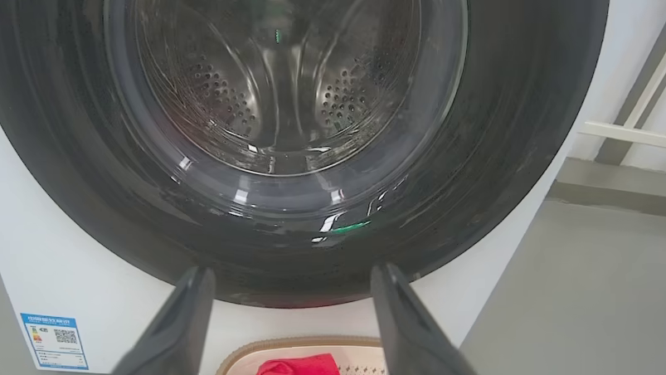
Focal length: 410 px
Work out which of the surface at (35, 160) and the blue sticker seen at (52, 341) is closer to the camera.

The surface at (35, 160).

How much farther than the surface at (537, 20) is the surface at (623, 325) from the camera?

Around 22.1 in.

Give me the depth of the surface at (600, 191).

Around 57.5 in.

